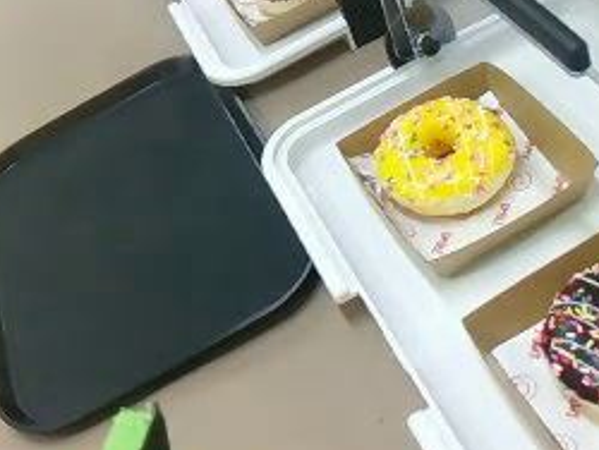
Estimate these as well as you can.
The distance between the camera and the small brown cardboard tray at pixel (573, 163) comes out to 54 cm.
The distance between the camera and the donut at pixel (446, 156) comes out to 59 cm.
To fit around the donut at pixel (446, 156), the fingers should spread 9 cm.
In camera coordinates, the black tray at pixel (132, 235) has a depth of 66 cm.
